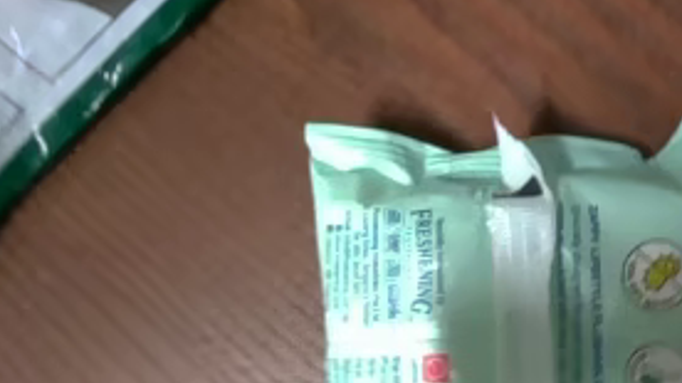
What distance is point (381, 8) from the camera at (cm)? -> 18.9 cm
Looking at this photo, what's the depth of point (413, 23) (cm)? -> 18.6 cm
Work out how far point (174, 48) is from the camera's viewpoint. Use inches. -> 8.1 in
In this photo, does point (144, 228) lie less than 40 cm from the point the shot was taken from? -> yes
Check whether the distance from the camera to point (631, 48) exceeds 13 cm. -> yes
